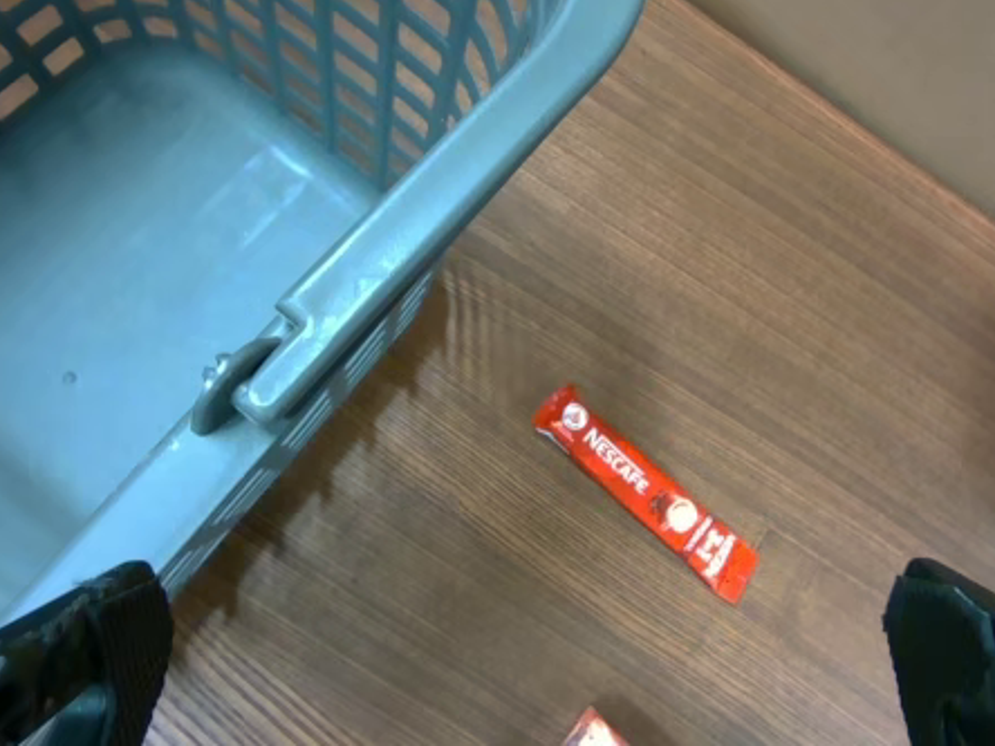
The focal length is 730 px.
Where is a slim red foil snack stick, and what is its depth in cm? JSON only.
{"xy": [718, 554], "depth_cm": 41.7}
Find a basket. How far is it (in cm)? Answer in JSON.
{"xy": [169, 140], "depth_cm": 40.4}
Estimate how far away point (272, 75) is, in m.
0.388
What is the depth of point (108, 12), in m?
0.381
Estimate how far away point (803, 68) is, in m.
0.513
